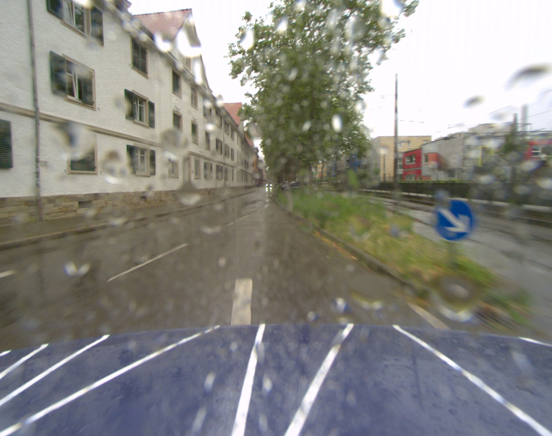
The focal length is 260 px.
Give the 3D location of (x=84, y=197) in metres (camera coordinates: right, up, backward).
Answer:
(-8.26, 0.87, -10.76)

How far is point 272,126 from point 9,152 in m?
21.6

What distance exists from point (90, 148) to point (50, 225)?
13.6 feet

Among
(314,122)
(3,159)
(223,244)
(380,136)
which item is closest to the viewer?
(223,244)

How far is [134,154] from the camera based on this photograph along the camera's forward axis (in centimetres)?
1355

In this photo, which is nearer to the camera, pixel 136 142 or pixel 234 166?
pixel 136 142

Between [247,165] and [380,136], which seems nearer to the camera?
[247,165]

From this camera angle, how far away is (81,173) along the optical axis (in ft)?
34.5

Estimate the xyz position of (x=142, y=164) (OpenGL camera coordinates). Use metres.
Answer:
(-8.09, 3.26, -15.16)

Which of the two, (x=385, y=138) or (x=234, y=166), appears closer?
(x=234, y=166)

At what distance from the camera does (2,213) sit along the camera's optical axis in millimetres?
7855

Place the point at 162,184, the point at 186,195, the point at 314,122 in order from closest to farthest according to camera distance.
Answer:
the point at 314,122 → the point at 162,184 → the point at 186,195

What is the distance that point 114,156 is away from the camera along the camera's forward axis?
40.5ft

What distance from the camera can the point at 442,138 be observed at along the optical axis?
38.8 meters

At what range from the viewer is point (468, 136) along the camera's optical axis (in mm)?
38071

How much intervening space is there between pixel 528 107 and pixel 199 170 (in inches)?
809

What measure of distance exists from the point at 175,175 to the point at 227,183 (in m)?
15.1

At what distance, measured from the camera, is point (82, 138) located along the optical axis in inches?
410

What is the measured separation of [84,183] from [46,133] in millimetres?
2423

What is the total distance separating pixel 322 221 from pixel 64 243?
7.21m

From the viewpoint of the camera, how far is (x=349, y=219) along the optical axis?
752 centimetres

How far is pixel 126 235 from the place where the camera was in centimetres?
1349

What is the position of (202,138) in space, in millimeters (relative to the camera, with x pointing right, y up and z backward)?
(-6683, 7103, -22553)
